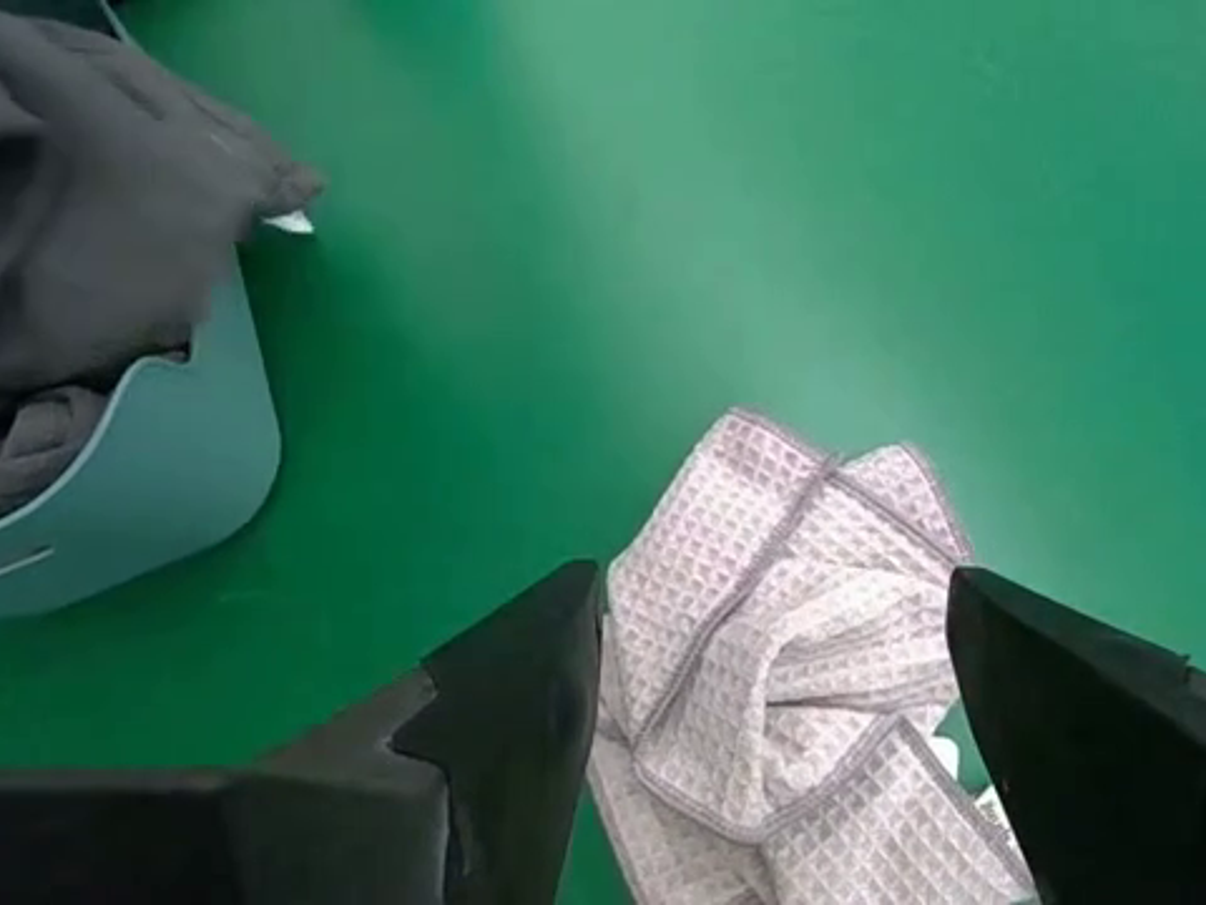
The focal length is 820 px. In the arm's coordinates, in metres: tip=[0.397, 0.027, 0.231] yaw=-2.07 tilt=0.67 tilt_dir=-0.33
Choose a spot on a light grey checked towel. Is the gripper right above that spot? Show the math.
Light grey checked towel: at (780, 795)
Where the gripper would land: (805, 669)
Offset right in the picture ≈ -0.010 m
Offset up in the picture ≈ -0.041 m
Picture right, in the arm's axes = (cos(yaw), sin(yaw)) = (cos(-2.07), sin(-2.07)) = (-0.479, -0.878)
Picture up, in the arm's axes = (-sin(yaw), cos(yaw)) = (0.878, -0.479)
Move = offset right × picture right + offset up × picture up = -0.010 × (-0.479, -0.878) + (-0.041) × (0.878, -0.479) = (-0.031, 0.028) m
Goal = tip + move = (0.397, 0.027) + (-0.031, 0.028) = (0.366, 0.055) m
Length of the move = √((-0.031)² + 0.028²) = 0.042 m
Lined up (within 0.02 m)? 0.042 ≥ 0.02, so no
